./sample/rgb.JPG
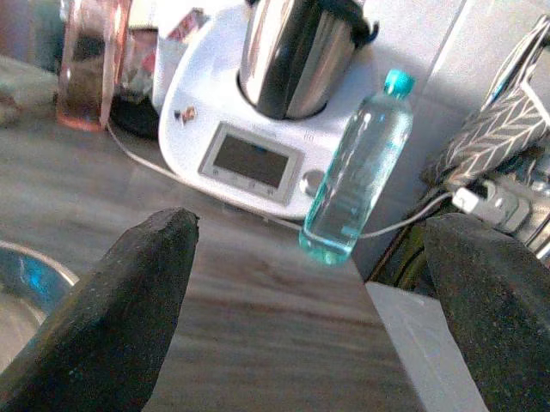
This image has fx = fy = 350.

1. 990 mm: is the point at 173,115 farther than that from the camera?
no
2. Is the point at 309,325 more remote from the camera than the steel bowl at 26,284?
yes
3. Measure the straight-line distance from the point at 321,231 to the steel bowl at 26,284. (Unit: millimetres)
295
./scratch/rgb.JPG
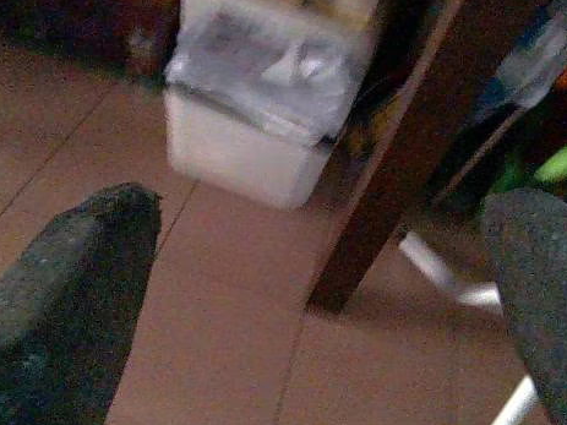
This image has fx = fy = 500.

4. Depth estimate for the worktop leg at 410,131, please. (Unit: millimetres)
554
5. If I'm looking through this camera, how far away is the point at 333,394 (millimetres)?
831
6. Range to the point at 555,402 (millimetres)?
79
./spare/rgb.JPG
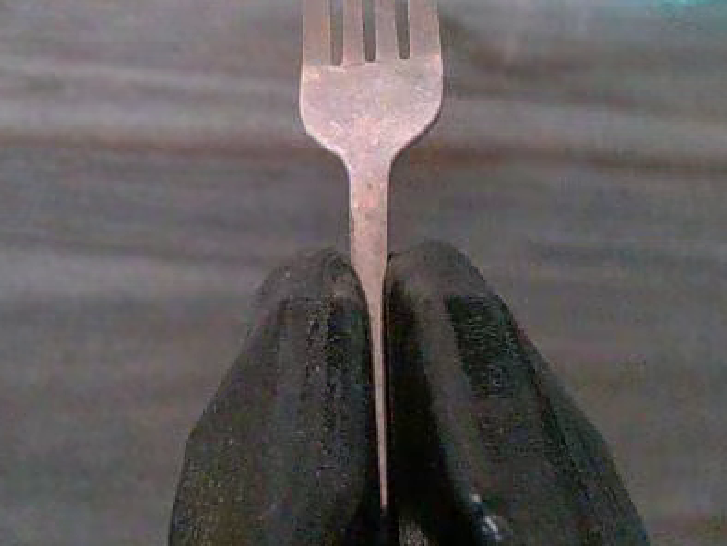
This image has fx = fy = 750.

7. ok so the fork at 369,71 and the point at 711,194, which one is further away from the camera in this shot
point at 711,194
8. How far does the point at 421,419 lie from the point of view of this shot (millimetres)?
70
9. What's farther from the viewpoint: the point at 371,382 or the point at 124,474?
point at 124,474
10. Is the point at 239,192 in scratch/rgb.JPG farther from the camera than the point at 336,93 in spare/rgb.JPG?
yes
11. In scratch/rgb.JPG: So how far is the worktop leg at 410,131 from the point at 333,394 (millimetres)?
484
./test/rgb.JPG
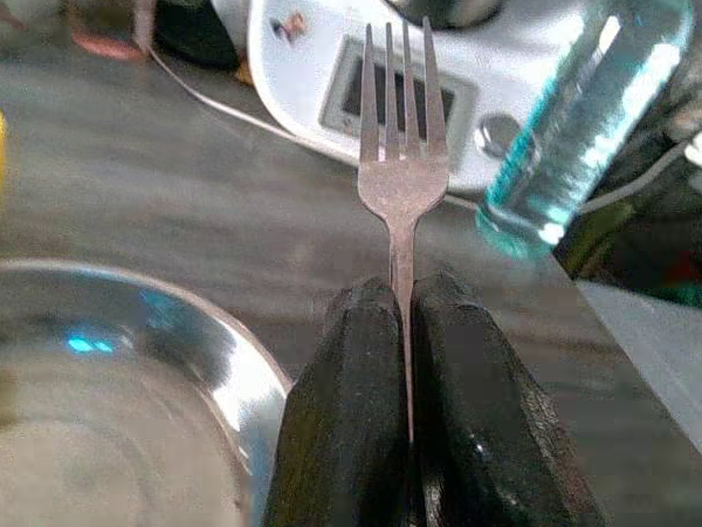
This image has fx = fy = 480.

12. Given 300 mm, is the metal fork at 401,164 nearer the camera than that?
yes
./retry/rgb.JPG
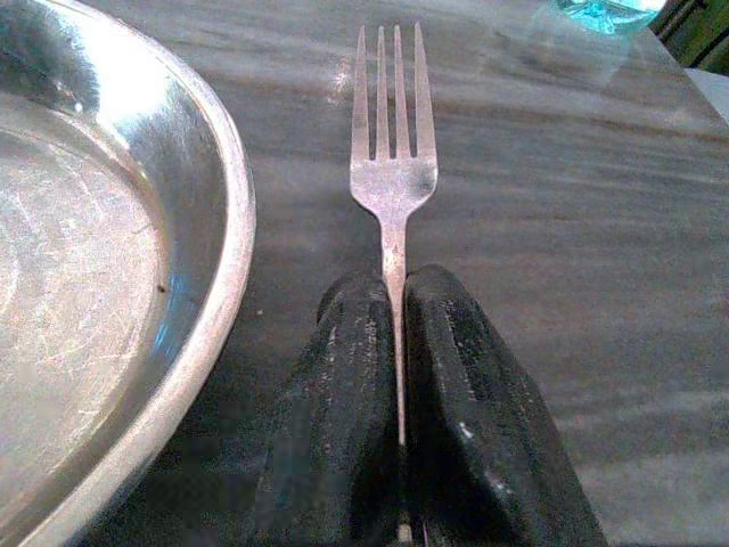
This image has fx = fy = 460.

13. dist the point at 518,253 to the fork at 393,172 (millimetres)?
45
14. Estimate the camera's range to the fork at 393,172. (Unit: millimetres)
132
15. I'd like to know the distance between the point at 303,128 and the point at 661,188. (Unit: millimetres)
138
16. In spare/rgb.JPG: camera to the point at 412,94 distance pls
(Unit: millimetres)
122
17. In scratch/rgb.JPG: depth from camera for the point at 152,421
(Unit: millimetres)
763
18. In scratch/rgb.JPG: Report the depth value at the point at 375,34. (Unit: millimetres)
971
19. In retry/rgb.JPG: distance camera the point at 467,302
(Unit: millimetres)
78
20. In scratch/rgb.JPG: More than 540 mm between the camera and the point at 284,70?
yes
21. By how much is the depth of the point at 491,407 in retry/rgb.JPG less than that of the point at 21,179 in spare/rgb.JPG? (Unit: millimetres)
110
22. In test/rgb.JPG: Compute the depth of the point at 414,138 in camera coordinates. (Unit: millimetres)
129
